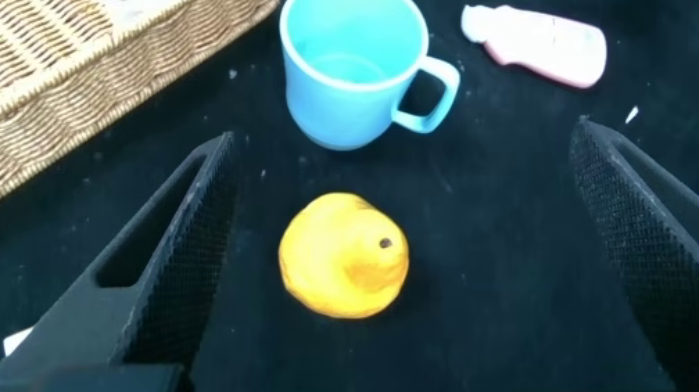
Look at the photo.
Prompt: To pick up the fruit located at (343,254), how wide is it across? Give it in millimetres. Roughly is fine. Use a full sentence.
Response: To grasp the fruit located at (343,254), the gripper must open about 70 mm.

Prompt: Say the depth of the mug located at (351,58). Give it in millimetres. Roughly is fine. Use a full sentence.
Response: Seen from the camera, the mug located at (351,58) lies at a depth of 315 mm.

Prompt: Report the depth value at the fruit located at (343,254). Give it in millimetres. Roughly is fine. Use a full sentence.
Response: Seen from the camera, the fruit located at (343,254) lies at a depth of 220 mm.

